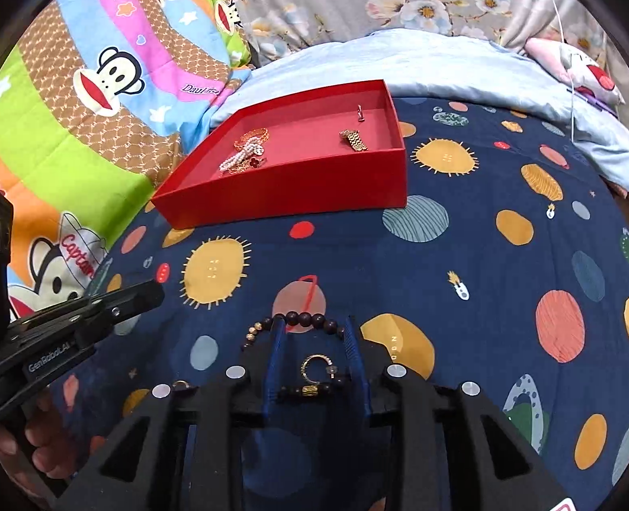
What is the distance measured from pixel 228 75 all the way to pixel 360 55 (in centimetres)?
40.5

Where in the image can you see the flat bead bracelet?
(309, 319)

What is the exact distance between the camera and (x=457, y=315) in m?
0.120

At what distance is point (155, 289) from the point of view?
137 mm

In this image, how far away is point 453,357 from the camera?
107mm

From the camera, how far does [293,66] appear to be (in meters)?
0.654

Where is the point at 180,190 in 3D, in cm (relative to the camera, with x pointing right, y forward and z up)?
(-12.1, 19.7, 5.9)

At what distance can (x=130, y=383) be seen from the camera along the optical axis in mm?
141

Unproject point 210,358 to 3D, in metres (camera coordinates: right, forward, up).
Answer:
(-0.069, 0.144, -0.067)

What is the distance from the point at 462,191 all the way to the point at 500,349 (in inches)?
5.12

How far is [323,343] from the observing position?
13.4 centimetres

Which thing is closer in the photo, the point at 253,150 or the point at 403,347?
the point at 403,347

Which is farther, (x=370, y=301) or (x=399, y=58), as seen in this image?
(x=399, y=58)

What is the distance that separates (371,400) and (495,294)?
108 mm

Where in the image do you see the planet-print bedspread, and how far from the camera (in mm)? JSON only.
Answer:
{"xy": [494, 275], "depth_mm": 126}

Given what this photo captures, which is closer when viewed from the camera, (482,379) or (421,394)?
(421,394)

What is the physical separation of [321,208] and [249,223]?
0.221 feet

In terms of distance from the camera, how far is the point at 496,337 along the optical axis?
4.11 inches

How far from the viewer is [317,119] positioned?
33.6 centimetres
